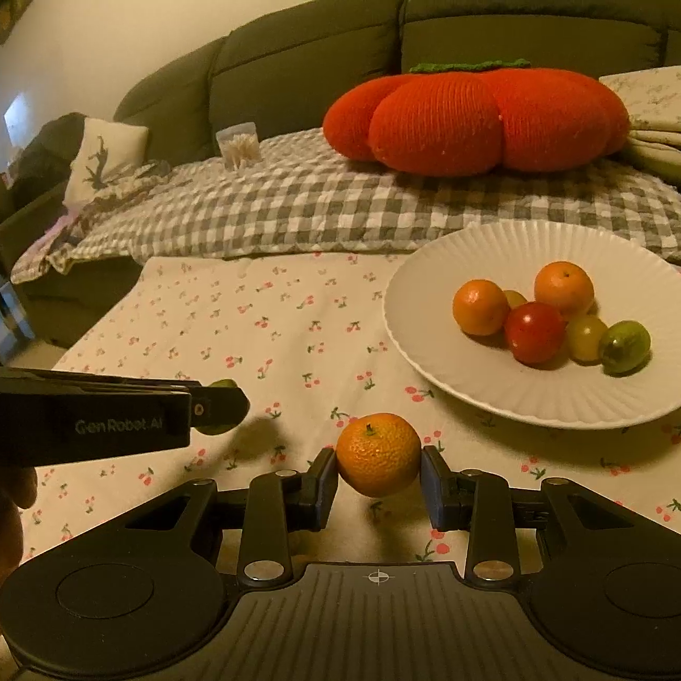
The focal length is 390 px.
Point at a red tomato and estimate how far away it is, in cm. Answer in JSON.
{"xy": [535, 327], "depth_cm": 21.0}
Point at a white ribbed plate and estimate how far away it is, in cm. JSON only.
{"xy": [636, 287], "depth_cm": 23.1}
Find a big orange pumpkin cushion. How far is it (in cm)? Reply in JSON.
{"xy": [453, 123], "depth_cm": 28.8}
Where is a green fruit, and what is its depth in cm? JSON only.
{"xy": [625, 343], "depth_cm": 17.9}
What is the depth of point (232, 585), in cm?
5.4
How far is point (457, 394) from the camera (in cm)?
17.0
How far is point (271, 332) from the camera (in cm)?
30.0
